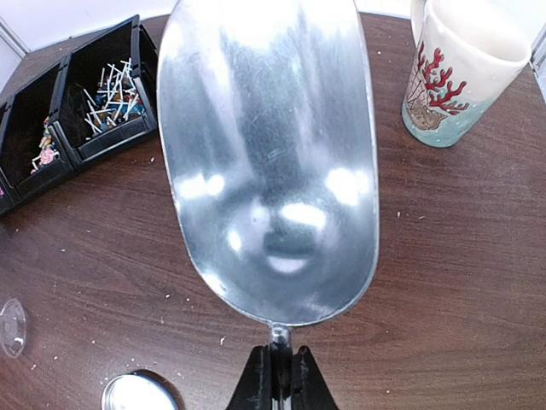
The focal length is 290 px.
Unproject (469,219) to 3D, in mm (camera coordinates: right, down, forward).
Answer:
(190, 17, 242)

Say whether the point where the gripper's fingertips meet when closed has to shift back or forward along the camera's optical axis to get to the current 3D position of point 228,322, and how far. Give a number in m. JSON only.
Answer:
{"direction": "forward", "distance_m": 0.146}

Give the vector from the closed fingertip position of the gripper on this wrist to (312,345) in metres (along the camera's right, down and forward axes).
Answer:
(0.028, 0.066, 0.131)

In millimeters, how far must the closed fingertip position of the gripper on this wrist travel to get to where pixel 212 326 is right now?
166

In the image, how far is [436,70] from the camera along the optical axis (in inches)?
7.41

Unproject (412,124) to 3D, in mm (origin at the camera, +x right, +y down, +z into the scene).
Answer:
(139, -81, 268)

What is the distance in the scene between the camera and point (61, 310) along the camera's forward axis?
0.255m

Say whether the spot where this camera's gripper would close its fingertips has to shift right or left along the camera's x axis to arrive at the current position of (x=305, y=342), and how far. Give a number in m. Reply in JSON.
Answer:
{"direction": "right", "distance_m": 0.023}

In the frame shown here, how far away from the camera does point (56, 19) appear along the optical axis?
431mm

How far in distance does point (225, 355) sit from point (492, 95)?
0.314m

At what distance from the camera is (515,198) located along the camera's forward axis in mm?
242

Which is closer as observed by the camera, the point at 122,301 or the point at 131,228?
the point at 122,301

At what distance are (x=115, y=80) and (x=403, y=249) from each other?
0.424 meters

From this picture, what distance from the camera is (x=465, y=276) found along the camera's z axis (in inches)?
8.87

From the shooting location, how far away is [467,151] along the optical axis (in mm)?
267

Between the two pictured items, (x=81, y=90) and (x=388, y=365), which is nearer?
(x=388, y=365)

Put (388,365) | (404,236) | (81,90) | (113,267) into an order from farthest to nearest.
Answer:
1. (81,90)
2. (113,267)
3. (404,236)
4. (388,365)

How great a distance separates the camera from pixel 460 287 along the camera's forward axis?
22.3cm

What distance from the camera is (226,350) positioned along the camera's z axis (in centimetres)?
22.9

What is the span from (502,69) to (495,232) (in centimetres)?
16.4

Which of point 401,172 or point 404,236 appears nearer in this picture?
point 404,236

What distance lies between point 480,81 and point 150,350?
36.3cm

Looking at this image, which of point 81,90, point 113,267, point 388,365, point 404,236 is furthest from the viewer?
point 81,90

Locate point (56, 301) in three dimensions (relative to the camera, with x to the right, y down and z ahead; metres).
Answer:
(-0.260, 0.116, 0.259)

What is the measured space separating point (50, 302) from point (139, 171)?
0.198m

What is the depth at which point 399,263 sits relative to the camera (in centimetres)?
23.9

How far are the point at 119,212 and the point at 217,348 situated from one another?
179mm
